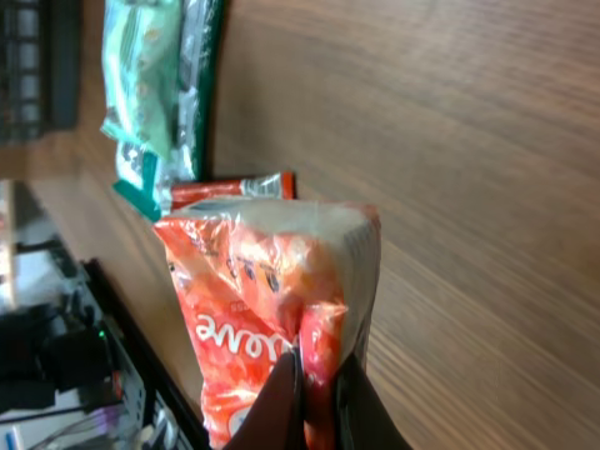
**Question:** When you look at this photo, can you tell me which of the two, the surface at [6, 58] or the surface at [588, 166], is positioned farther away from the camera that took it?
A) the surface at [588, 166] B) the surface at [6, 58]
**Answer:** B)

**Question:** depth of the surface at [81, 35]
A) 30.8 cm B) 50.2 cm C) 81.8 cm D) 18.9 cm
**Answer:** B)

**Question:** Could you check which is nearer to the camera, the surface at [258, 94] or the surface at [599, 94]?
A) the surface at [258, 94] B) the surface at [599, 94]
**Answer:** B)

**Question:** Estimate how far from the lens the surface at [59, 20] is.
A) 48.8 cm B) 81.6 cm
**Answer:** A)

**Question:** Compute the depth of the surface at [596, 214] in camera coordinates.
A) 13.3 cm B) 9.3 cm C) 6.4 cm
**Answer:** A)

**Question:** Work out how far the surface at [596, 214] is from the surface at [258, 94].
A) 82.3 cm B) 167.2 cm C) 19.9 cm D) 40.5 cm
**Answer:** C)

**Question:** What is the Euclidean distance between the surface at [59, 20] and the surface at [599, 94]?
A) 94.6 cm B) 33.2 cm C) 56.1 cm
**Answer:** C)

